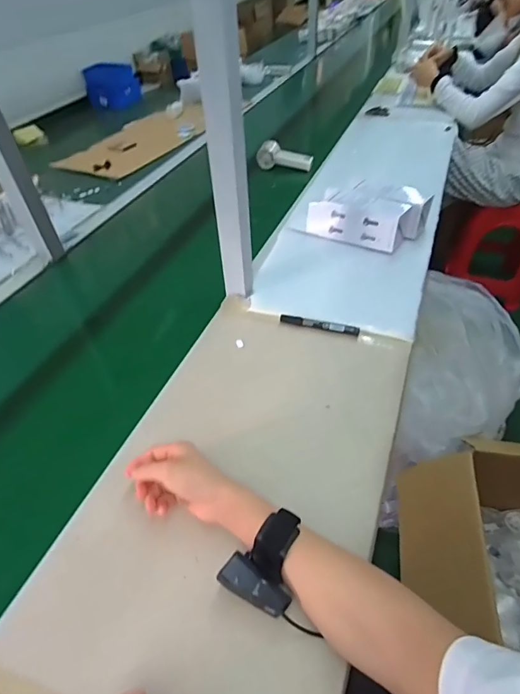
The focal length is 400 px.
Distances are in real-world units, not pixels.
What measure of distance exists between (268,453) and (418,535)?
402 mm

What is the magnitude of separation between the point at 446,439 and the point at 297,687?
0.736 m

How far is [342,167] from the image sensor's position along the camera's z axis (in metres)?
0.984

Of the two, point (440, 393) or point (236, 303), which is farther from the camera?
point (440, 393)

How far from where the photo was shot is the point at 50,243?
0.849 metres

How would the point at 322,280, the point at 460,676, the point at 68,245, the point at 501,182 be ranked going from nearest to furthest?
the point at 460,676, the point at 322,280, the point at 68,245, the point at 501,182

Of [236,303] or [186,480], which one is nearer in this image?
[186,480]

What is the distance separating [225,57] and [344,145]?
2.330 feet

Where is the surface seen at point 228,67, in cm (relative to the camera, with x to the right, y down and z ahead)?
(-3.8, -33.3, 51.6)

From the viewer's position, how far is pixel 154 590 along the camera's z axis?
396mm

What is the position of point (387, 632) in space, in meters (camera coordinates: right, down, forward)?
(0.109, 0.245, 0.314)

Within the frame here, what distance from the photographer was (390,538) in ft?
3.107

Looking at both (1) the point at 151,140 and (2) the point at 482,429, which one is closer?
(2) the point at 482,429

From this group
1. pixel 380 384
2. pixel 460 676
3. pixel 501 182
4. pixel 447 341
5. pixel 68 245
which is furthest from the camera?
pixel 501 182

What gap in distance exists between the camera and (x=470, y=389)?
1052 millimetres

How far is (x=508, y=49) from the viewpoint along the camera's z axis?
1484 mm

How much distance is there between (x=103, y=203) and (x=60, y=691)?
1.025 m

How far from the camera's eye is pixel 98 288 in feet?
3.169

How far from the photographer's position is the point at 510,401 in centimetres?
97.0

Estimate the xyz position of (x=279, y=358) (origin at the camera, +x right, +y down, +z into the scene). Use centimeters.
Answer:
(3.4, 2.5, 69.7)

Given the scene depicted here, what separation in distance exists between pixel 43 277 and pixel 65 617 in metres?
0.697

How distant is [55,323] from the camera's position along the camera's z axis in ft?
2.932

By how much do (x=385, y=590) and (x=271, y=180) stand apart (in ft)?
3.619
